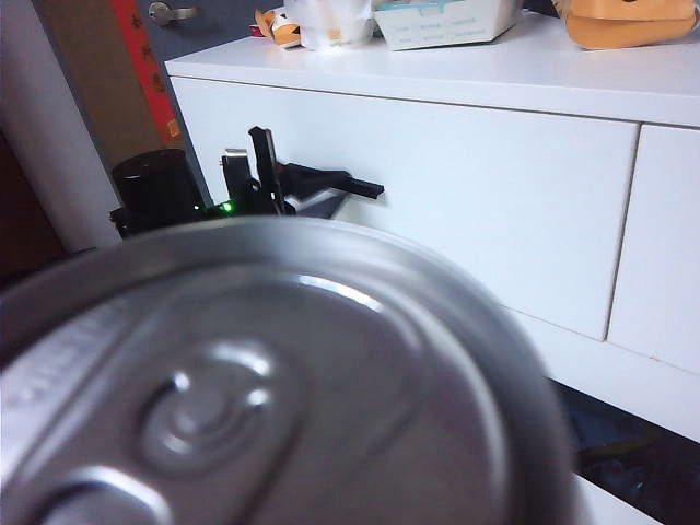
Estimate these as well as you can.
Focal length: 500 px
Input: Distance from camera to the spot at pixel 497,232: does it exceed 20cm?
Output: yes
Input: Depth to the spot at pixel 588,345, please. [cm]
Output: about 43.6cm
Input: For the spot at pixel 153,82 and the spot at pixel 287,18, whose distance to the camera is larger?
Output: the spot at pixel 153,82
Input: Could you check if the spot at pixel 341,53 is closer to the camera than 80cm?
Output: yes
